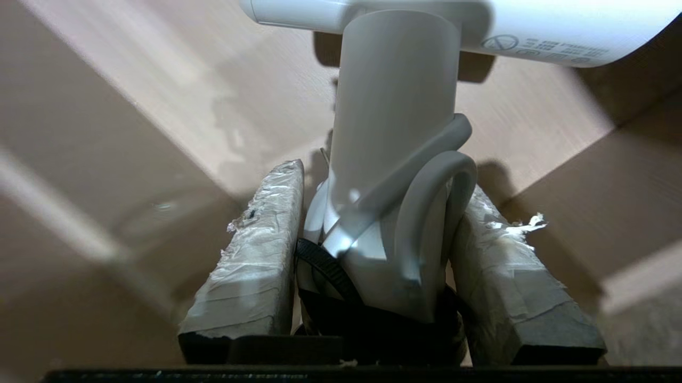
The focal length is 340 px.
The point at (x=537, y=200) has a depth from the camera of 23.0 cm.
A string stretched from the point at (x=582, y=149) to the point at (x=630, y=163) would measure 3.6 cm.
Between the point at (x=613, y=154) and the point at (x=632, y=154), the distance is 1.0 cm.
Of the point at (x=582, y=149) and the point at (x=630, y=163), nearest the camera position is the point at (x=630, y=163).
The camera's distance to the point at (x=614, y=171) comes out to 20.0 cm.
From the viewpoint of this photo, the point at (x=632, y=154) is 19.8 cm away.
